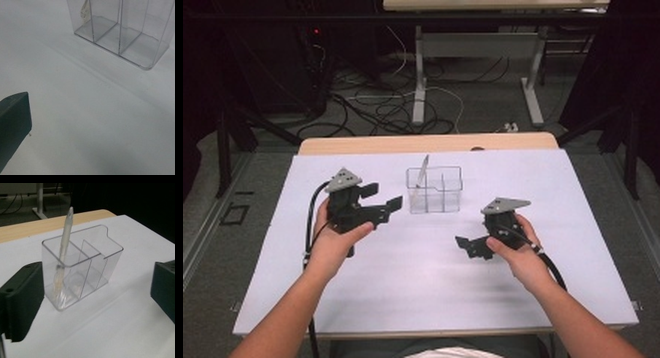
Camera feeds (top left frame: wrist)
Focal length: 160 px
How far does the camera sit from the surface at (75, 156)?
138mm.
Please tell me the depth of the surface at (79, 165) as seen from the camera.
134mm.
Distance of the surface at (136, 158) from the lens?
132mm.
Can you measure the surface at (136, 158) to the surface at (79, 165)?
48mm.
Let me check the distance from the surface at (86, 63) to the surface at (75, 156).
110mm.
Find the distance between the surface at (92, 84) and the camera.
181mm.
